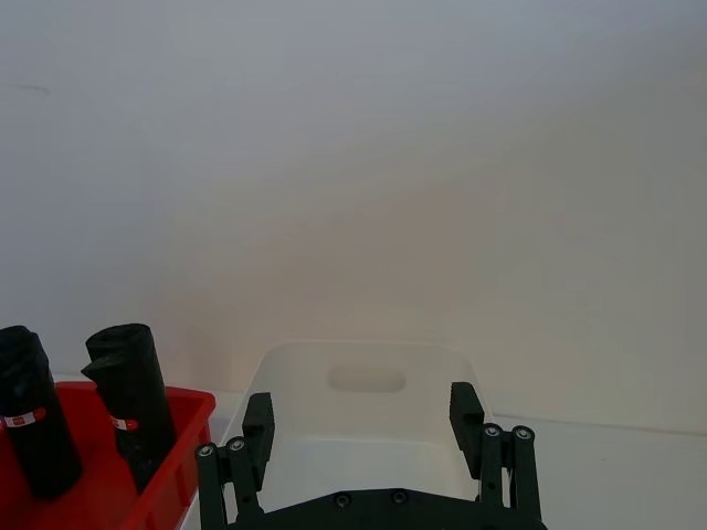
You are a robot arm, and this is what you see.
The point at x=124, y=382 appears at a camera distance of 338 mm.
The point at x=433, y=410 appears at a camera distance of 433 mm.
The point at x=629, y=44 appears at a camera distance of 353 mm.
The point at x=391, y=175 appears at a camera distance of 420 mm.
